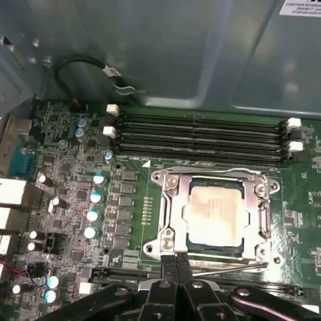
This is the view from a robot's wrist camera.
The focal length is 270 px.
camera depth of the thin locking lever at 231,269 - 190 millimetres
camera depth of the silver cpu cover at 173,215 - 199 millimetres
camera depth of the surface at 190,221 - 196 millimetres
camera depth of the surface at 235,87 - 201 millimetres
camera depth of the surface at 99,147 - 223 millimetres
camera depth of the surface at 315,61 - 168 millimetres
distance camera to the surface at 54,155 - 221 millimetres
